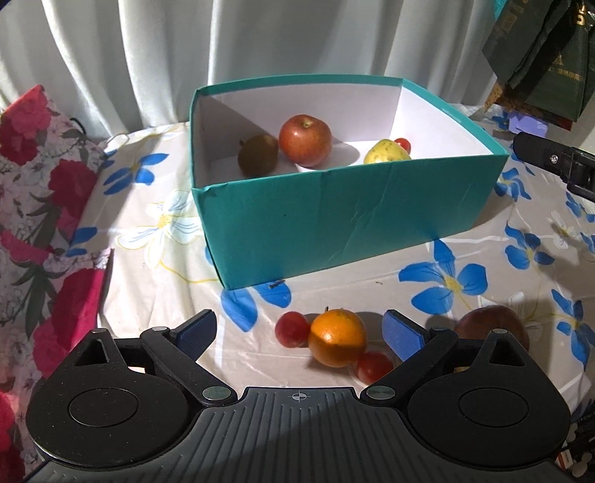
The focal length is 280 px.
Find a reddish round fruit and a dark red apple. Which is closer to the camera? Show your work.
Reddish round fruit: at (292, 329), depth ≈ 18.9 cm
Dark red apple: at (491, 323), depth ≈ 15.8 cm
Compare the depths: 15.8 < 18.9
Answer: dark red apple
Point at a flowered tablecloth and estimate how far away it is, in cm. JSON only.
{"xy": [465, 260], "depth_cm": 25.7}
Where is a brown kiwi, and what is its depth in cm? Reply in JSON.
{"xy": [259, 155], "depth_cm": 31.1}
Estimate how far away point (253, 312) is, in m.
0.22
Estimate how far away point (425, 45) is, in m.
0.40
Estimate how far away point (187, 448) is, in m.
0.04
